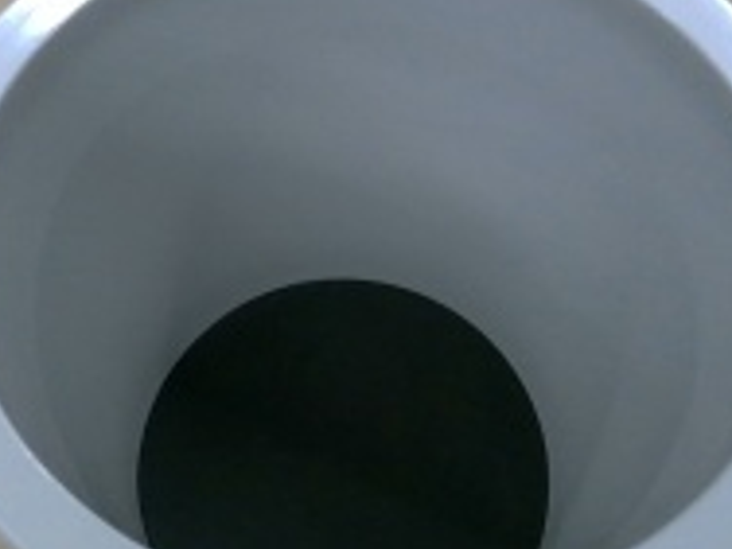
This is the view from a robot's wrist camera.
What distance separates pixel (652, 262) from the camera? 9.3 cm
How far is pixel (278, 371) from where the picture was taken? 12.8 cm
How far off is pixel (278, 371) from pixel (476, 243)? 3.5 cm
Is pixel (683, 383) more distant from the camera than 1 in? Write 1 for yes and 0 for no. 1
